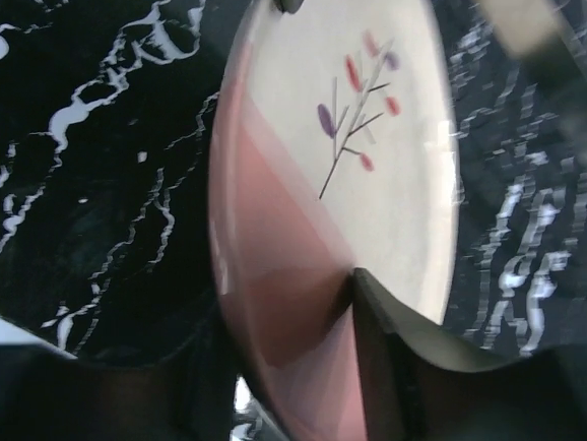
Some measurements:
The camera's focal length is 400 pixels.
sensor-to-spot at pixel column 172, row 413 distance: 6.1 centimeters.
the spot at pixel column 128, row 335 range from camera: 16.7 centimeters.
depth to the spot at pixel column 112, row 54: 17.1 centimeters.
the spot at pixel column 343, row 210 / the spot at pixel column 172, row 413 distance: 9.2 centimeters.
